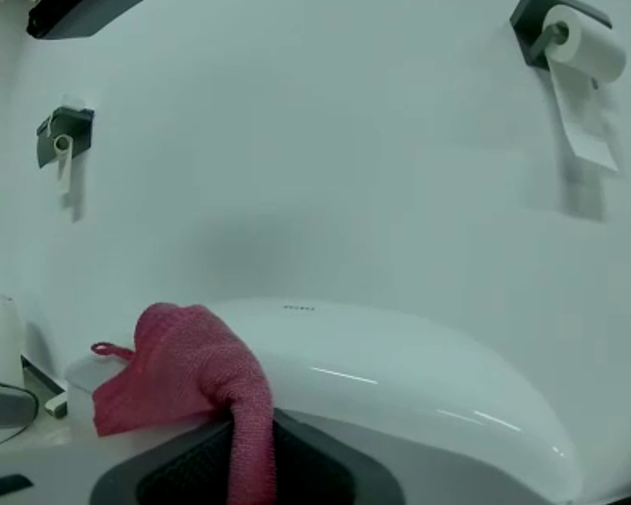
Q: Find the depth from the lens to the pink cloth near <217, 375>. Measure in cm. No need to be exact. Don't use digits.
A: Nine centimetres.
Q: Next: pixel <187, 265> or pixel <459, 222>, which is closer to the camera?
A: Pixel <459, 222>.
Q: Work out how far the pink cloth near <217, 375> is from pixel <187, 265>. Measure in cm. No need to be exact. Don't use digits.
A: Forty centimetres.
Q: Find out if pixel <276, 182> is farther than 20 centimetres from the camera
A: Yes.
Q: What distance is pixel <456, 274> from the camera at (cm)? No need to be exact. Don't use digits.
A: Thirty-four centimetres.
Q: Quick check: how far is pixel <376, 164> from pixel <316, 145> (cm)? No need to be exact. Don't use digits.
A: Nine centimetres.
